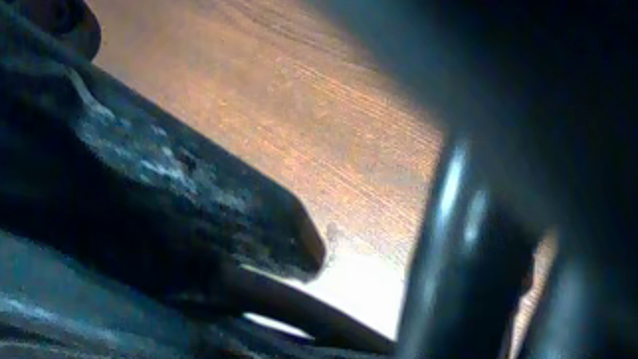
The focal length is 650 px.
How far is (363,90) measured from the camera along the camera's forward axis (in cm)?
42.5

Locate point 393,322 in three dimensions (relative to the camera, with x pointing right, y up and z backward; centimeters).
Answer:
(4.3, -8.1, -36.1)

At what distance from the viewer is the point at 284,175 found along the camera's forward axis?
1.528ft

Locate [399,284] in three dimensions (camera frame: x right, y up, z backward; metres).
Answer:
(0.047, -0.060, -0.365)

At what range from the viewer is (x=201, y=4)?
60.5cm

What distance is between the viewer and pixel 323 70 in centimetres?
45.9

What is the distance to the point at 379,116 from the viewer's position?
1.341ft

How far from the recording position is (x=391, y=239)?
37.8cm

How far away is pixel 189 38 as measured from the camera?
607mm

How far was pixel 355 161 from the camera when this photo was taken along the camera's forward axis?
41.5 centimetres

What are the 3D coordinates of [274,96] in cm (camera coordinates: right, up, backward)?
(-3.0, 6.1, -49.6)

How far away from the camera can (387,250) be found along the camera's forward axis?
0.38 m
